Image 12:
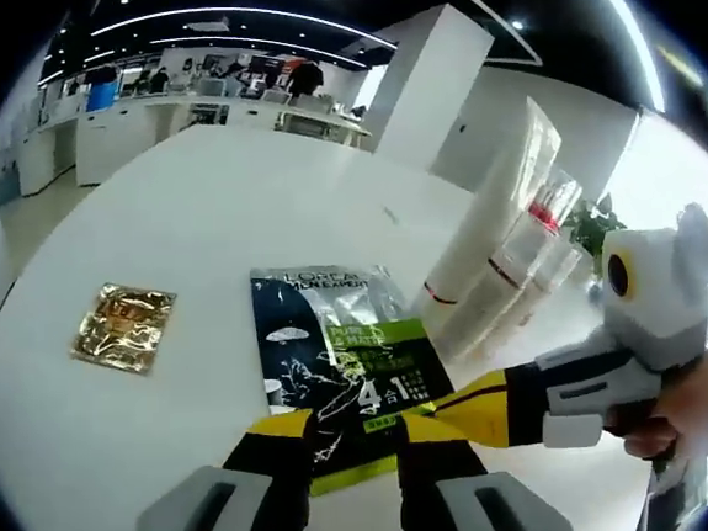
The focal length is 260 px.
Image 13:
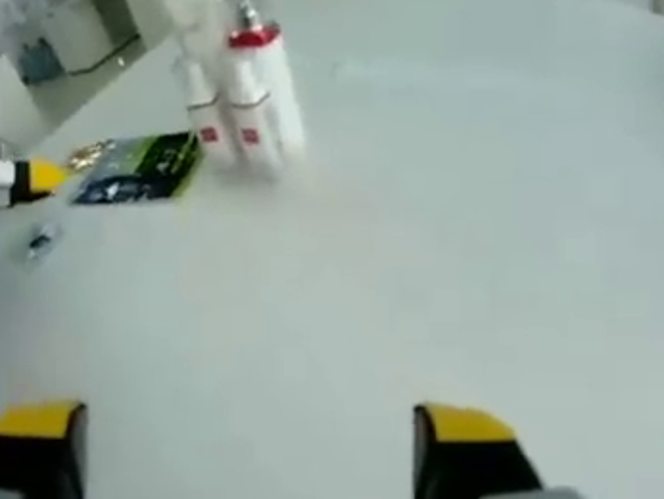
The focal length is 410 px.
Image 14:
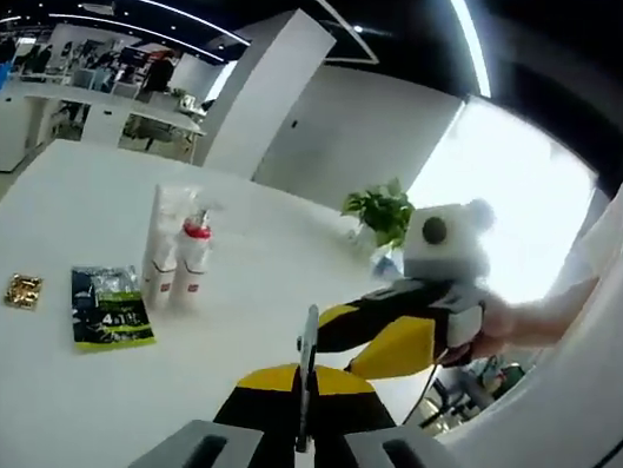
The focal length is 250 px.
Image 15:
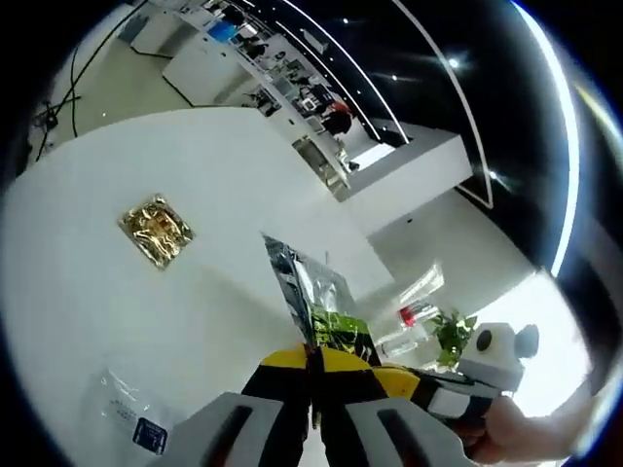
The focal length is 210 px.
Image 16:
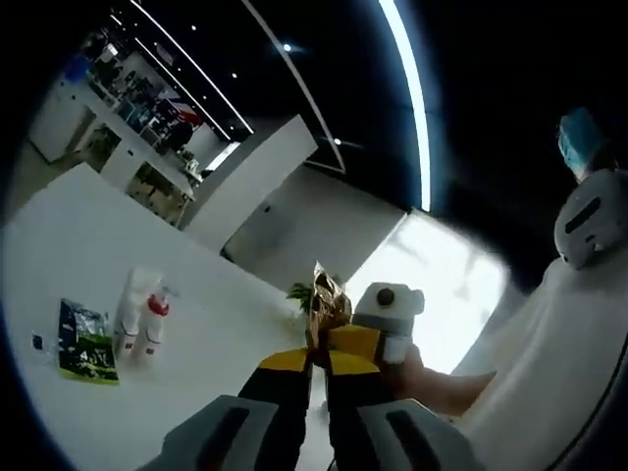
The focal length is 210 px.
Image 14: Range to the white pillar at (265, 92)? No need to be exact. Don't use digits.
two hundred forty-three centimetres
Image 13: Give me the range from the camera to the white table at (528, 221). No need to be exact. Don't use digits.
thirty centimetres
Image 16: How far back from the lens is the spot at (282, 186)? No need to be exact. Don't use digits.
three hundred seventy-one centimetres
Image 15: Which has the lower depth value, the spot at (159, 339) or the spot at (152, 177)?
the spot at (159, 339)
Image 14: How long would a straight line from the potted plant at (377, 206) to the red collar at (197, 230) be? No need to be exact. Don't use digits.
eighty-nine centimetres
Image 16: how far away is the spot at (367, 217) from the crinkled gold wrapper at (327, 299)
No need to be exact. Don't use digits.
two hundred ninety-one centimetres
